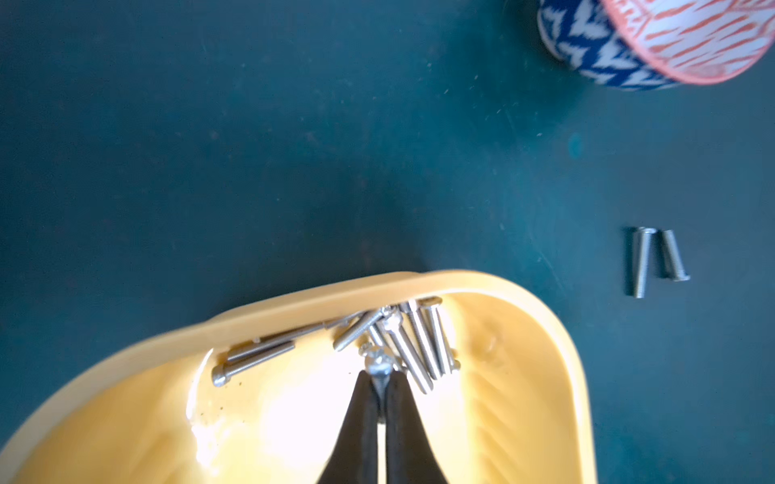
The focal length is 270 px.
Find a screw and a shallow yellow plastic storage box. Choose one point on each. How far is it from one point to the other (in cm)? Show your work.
Screw: pixel (679, 274), depth ≈ 17.2 cm
Shallow yellow plastic storage box: pixel (141, 422), depth ≈ 9.7 cm
Offset in the image plane ≈ 27.8 cm
Depth offset = 17.2 - 9.7 = 7.5 cm
Straight-line distance = √(offset in the image plane² + depth offset²) = √(27.8² + 7.5²) = 28.8 cm
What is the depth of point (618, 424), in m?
0.175
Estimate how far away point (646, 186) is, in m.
0.168
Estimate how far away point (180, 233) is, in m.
0.117
